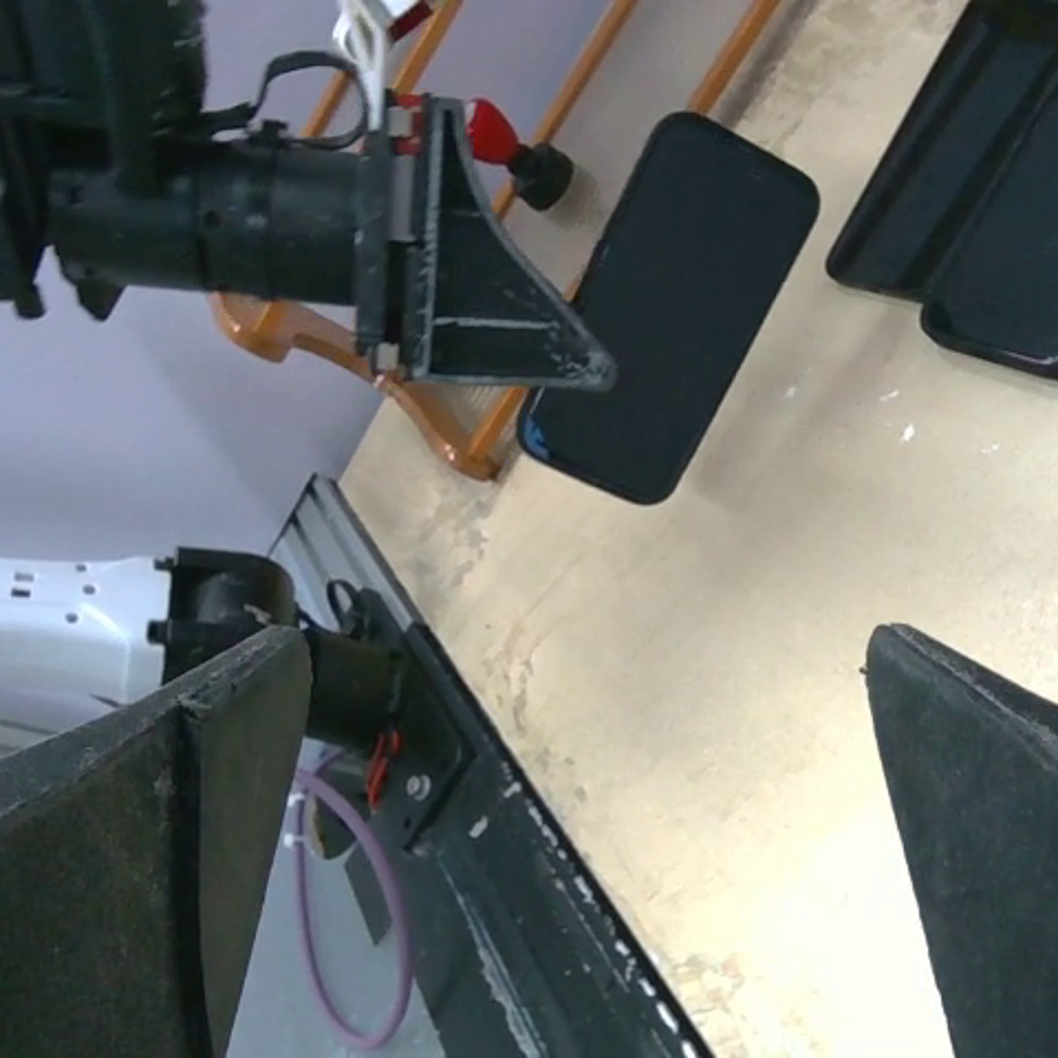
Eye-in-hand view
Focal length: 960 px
Rotate the picture so its left edge becomes the top. Is the phone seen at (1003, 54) now above or below the black glossy smartphone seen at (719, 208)?
Answer: below
Suppose the phone gets towed away from the black glossy smartphone. Which side of the phone is at the back, right or left?
Answer: left
